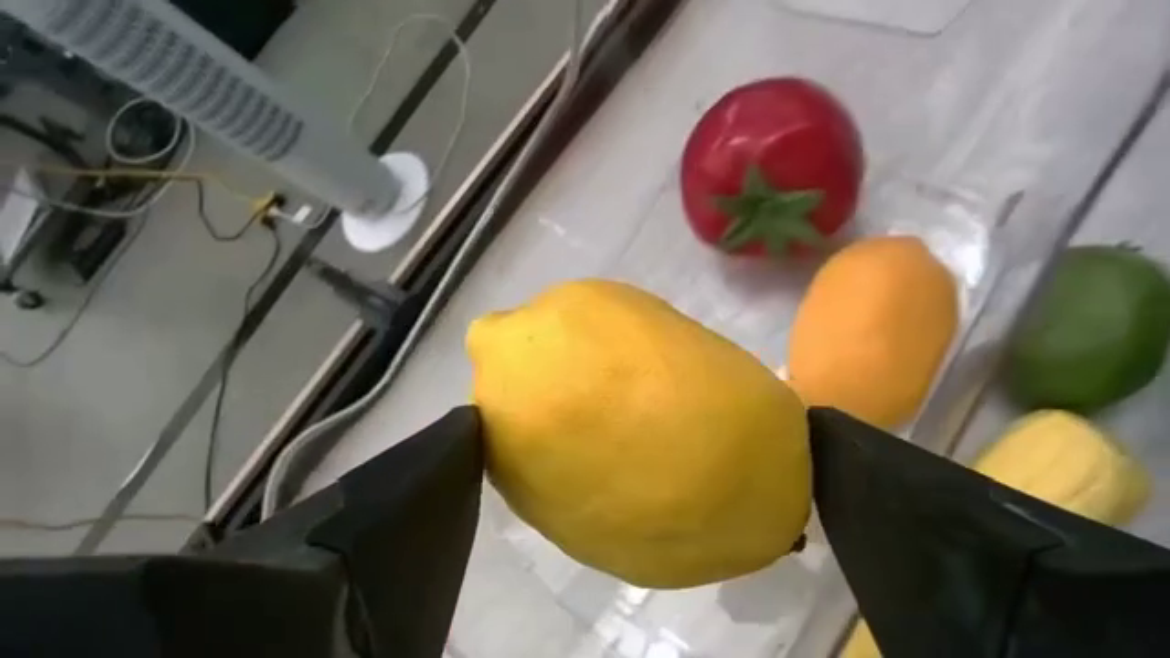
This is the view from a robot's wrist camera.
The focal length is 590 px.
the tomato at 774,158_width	2.5 inches
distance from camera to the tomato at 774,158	8.0 inches
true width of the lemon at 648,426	2.1 inches
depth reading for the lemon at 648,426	3.6 inches
